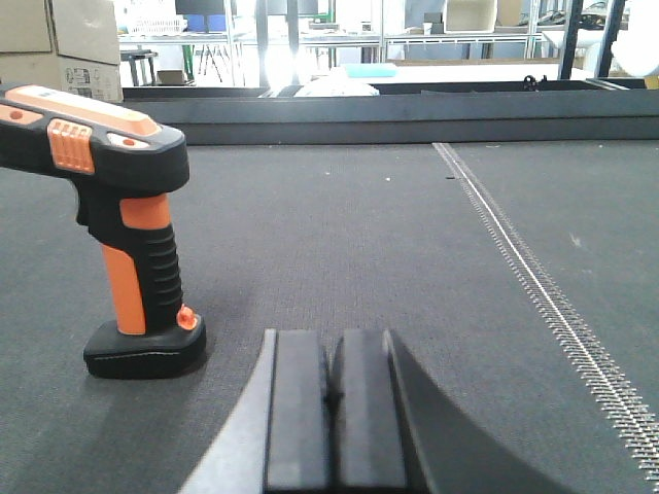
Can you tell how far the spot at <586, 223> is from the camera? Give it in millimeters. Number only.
563
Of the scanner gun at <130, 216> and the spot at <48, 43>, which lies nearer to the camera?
scanner gun at <130, 216>
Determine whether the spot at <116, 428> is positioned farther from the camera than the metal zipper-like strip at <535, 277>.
No
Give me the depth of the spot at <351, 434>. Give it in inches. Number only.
3.4
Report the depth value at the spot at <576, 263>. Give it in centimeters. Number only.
47.8
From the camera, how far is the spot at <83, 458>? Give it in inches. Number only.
11.0
